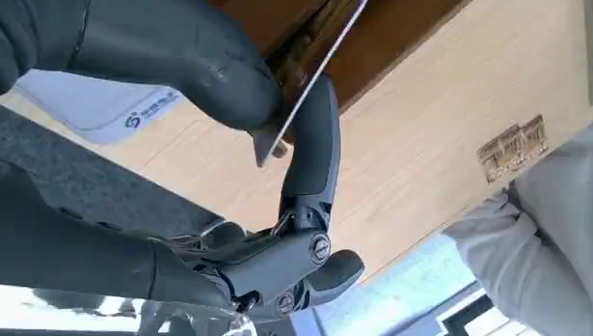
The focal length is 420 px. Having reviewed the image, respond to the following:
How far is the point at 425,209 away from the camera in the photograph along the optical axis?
52.6cm

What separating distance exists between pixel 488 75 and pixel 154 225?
4.293ft

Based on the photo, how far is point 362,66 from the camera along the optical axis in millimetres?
154

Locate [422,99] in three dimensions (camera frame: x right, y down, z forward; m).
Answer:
(0.115, -0.063, 0.383)

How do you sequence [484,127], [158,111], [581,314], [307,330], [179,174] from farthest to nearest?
[307,330], [581,314], [484,127], [179,174], [158,111]

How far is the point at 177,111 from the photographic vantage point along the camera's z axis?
0.291 meters

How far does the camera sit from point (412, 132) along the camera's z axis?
1.349ft

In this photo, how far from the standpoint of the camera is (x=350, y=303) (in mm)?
2639

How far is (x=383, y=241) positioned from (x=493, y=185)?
0.164m

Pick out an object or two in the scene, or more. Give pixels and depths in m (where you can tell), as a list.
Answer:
- card [312,74]
- white sensor [94,107]: 0.235 m

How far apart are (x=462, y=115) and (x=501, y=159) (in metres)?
0.135

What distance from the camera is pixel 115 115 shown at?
0.243 m

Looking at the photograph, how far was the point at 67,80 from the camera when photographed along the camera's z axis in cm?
21.7

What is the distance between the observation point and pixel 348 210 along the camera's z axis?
1.520ft

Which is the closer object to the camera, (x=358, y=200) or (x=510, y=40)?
(x=510, y=40)

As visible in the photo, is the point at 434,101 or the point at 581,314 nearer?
the point at 434,101

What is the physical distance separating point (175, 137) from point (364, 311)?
2.762 meters

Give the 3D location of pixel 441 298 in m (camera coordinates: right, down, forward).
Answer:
(1.097, 0.993, 3.225)
